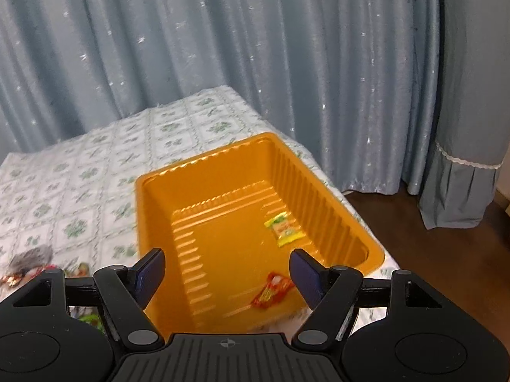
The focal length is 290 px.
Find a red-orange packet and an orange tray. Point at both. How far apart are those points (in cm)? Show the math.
Red-orange packet: at (272, 290), depth: about 27.5 cm
Orange tray: at (322, 191), depth: about 30.2 cm
Difference in the image plane: about 11.4 cm
Depth difference = 30.2 - 27.5 = 2.7 cm
Straight-line distance = sqrt(difference in the image plane^2 + depth difference^2) = sqrt(11.4^2 + 2.7^2) = 11.7 cm
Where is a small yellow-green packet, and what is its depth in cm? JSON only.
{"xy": [284, 229], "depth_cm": 34.5}
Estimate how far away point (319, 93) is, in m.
0.904
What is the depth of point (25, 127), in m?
0.782
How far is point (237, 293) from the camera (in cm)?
30.3
